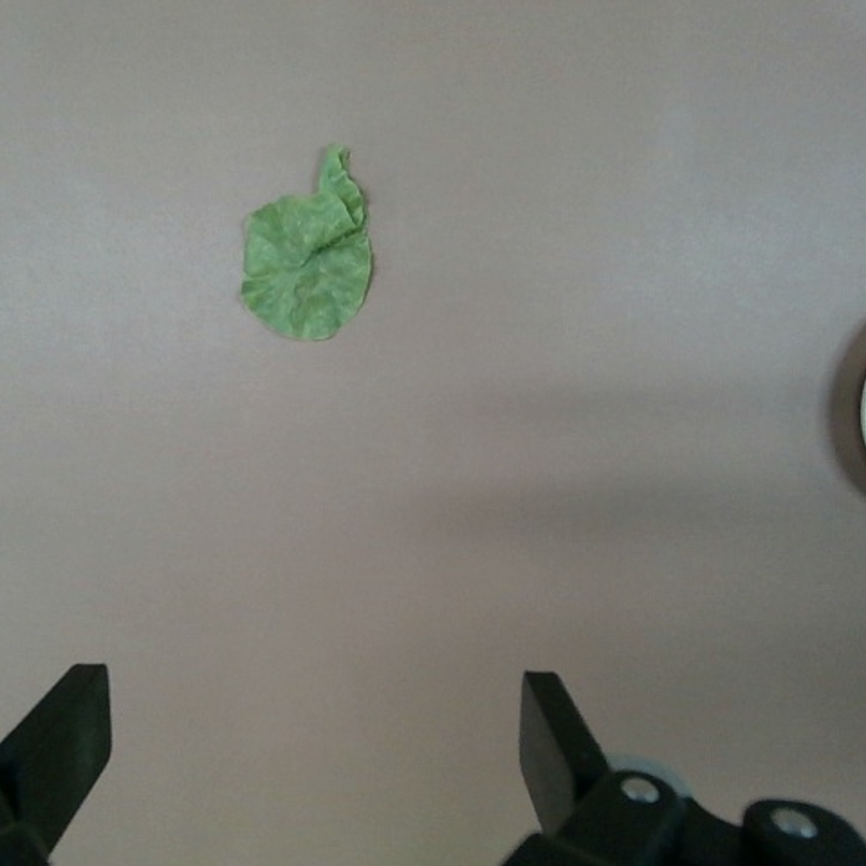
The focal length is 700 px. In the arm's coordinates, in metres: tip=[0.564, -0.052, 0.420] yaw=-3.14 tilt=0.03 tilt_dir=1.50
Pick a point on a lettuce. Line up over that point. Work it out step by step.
Lettuce: pixel (307, 267)
Spot straight below the gripper: (350, 452)
Error right in the picture ≈ -0.031 m
Error up in the picture ≈ 0.152 m
Picture right, in the arm's axes = (cos(yaw), sin(yaw)) = (cos(-3.14), sin(-3.14)) = (-1.000, -0.002)
Picture up, in the arm's axes = (-sin(yaw), cos(yaw)) = (0.002, -1.000)
Move = error right · picture right + error up · picture up = -0.031 · (-1.000, -0.002) + 0.152 · (0.002, -1.000) = (0.031, -0.152) m
Target = tip + move = (0.564, -0.052) + (0.031, -0.152) = (0.595, -0.204) m
Distance to move = √(0.031² + (-0.152)²) = 0.155 m
Lined up already (within 0.02 m)? 0.155 ≥ 0.02, so no
